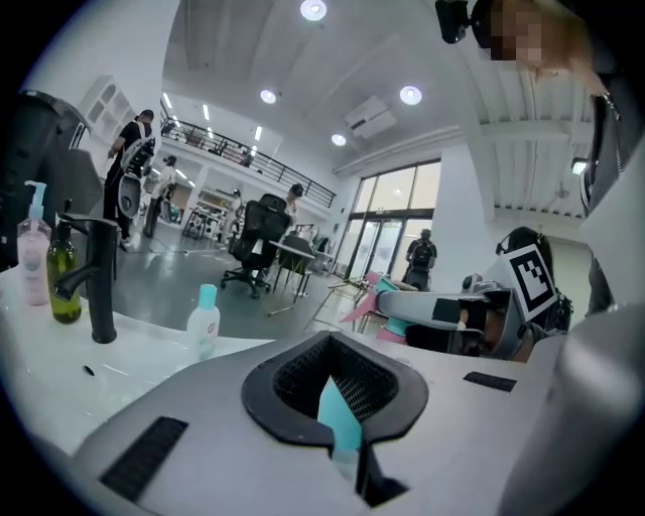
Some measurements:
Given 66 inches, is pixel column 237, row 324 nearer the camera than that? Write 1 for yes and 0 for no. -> 1
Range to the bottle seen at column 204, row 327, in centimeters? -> 16.8 centimeters
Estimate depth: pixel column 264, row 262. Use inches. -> 63.9 inches
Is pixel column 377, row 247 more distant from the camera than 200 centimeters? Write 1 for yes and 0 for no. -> 1
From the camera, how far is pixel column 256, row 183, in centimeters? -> 505.3 centimeters
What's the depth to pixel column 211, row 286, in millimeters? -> 184 millimeters
